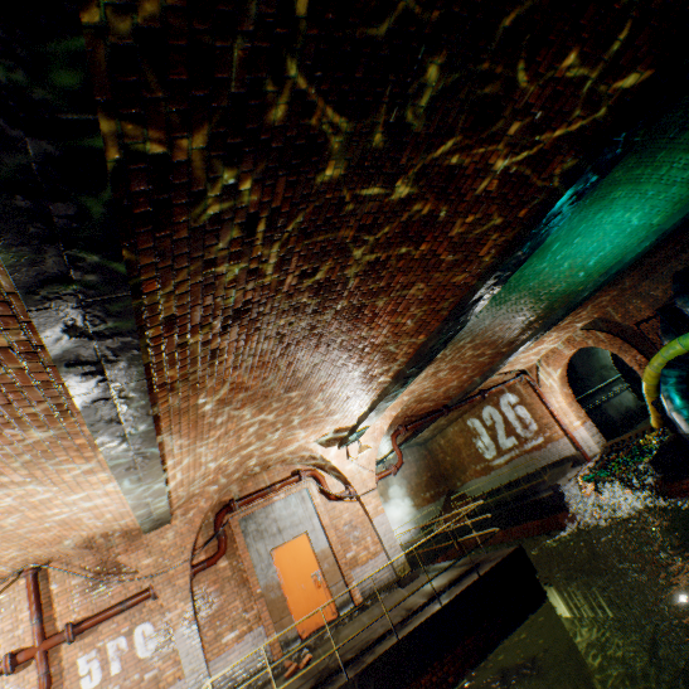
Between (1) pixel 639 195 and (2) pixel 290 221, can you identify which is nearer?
(2) pixel 290 221

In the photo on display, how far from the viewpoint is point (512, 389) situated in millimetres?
18216

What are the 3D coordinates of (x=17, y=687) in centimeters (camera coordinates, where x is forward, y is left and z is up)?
(849, 636, -665)

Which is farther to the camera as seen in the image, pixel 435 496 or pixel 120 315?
pixel 435 496

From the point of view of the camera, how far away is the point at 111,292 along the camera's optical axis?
2.71m

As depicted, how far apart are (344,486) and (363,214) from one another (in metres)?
10.1

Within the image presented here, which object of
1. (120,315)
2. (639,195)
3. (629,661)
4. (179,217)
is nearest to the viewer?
(179,217)

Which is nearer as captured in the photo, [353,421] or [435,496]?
[353,421]

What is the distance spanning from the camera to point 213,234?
305cm

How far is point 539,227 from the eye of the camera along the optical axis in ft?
15.9

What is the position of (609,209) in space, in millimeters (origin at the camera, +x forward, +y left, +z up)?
(6723, -4620, 2360)

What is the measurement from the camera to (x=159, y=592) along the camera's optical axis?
958cm

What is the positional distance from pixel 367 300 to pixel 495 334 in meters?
6.14

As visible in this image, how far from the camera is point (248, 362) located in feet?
17.7

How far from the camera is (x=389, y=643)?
884 centimetres

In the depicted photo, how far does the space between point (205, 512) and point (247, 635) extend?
299cm

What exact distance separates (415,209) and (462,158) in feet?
2.25

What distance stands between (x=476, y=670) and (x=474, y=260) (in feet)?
29.2

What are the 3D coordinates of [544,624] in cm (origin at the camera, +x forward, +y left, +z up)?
(974, -480, -665)

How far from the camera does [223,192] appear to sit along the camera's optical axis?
2.77m

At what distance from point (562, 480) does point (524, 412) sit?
3.80 meters

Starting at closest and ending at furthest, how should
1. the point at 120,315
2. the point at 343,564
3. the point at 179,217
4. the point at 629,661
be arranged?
the point at 179,217, the point at 120,315, the point at 343,564, the point at 629,661

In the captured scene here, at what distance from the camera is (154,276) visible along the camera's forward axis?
301 cm
